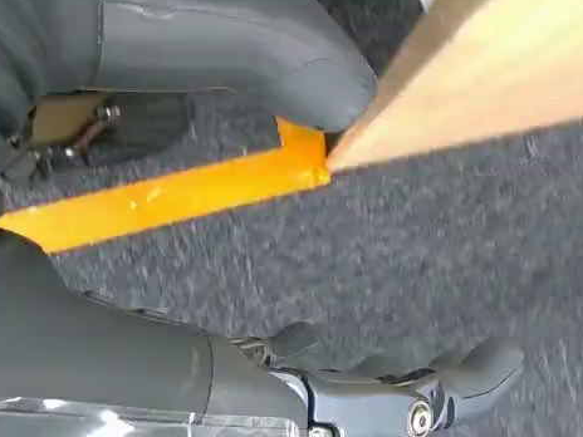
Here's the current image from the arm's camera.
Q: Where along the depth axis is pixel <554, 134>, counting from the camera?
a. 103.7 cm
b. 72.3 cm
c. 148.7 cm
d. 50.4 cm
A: b.
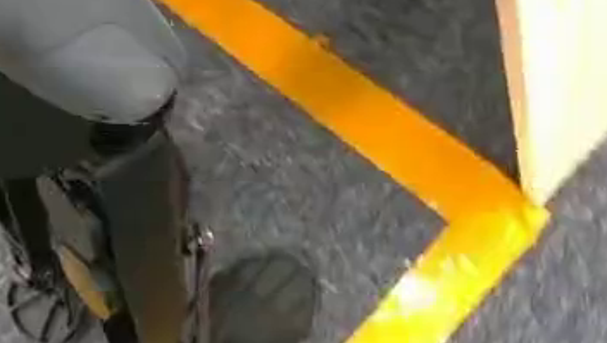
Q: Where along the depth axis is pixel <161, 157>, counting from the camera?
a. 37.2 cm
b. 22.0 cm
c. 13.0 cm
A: a.
